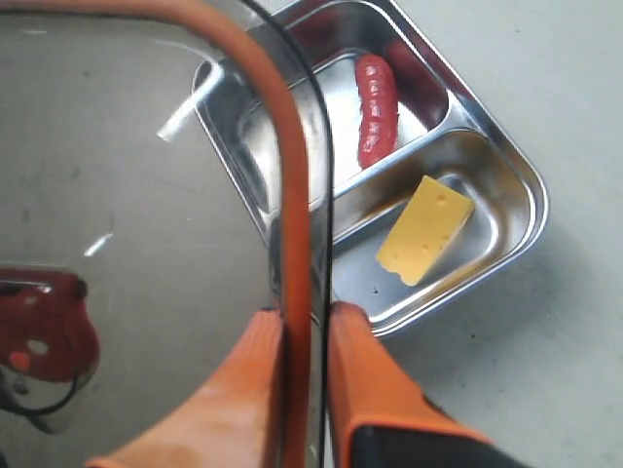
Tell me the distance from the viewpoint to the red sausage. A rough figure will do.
34 cm
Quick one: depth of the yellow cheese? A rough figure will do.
30 cm
